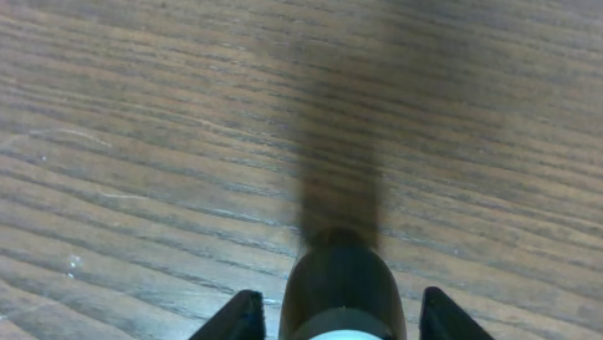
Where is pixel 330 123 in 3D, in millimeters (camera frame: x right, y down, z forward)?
(13, -20, 175)

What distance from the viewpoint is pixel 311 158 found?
0.174 metres

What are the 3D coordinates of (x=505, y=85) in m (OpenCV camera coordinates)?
(0.090, -0.037, 0.171)

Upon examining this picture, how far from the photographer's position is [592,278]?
16.4 centimetres

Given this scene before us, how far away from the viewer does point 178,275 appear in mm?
175

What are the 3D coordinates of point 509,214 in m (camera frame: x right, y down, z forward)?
(0.090, 0.019, 0.168)

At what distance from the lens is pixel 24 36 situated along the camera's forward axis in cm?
18.5

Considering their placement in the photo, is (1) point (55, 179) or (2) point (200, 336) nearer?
(2) point (200, 336)

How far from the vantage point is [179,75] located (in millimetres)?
180

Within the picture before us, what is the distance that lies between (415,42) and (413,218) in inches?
3.02

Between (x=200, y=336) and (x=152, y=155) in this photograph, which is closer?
(x=200, y=336)

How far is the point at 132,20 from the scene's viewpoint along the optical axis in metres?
0.182

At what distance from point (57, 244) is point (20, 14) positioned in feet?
0.337

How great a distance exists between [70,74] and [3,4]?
0.044m

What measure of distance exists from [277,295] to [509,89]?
0.134 metres

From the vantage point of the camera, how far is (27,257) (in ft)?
0.590

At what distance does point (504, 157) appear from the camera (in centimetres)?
16.9

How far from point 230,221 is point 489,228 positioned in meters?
0.111

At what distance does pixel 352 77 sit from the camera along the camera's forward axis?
0.574 feet

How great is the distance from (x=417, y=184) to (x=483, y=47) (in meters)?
0.068
